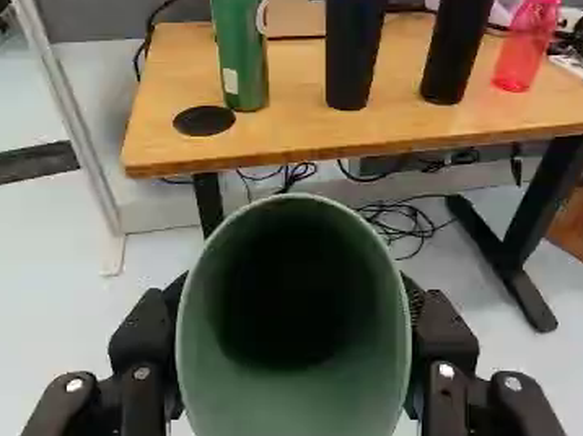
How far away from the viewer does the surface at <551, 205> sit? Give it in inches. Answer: ~41.2 inches
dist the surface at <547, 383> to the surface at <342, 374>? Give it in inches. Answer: ~44.6 inches
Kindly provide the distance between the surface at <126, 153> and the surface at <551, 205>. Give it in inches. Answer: ~42.0 inches
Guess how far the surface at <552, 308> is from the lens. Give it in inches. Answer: ~46.5 inches
